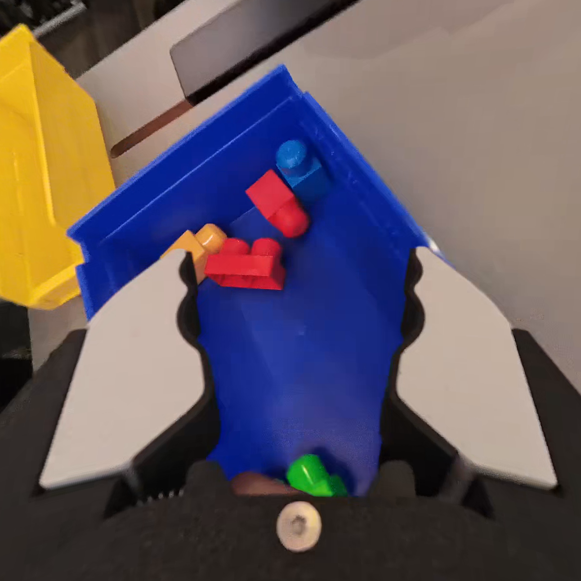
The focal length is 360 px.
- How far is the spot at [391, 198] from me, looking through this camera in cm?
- Roughly 19.9 cm.
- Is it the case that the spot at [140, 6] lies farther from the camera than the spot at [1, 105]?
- Yes.
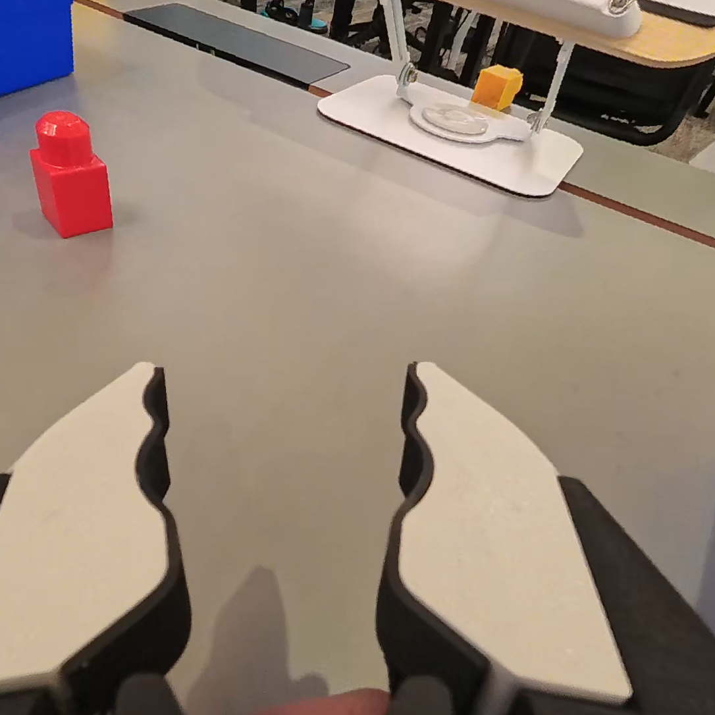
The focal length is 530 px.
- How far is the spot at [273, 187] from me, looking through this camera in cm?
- Roughly 39.2 cm.
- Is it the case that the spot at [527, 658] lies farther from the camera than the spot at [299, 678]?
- No.
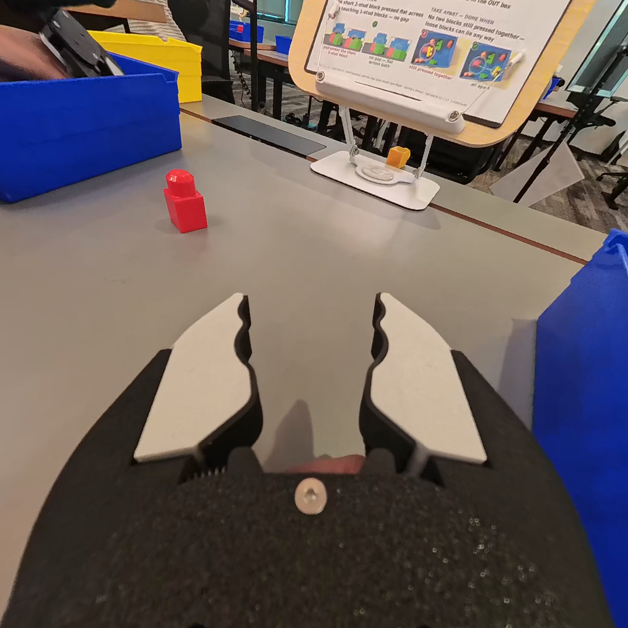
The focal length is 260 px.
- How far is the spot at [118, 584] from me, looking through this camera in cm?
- Roughly 3.9 cm.
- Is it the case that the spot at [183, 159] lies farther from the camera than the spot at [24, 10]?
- Yes.
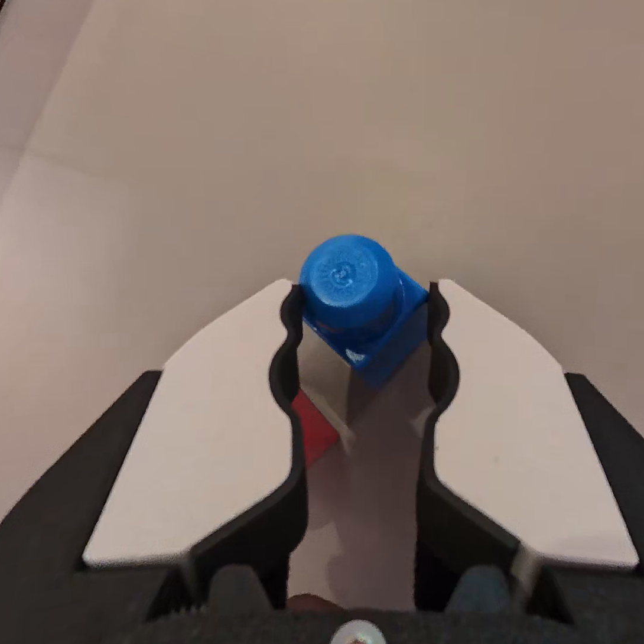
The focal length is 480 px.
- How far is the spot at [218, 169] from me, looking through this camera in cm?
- Roughly 21.7 cm.
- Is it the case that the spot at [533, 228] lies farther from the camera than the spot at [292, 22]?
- No.
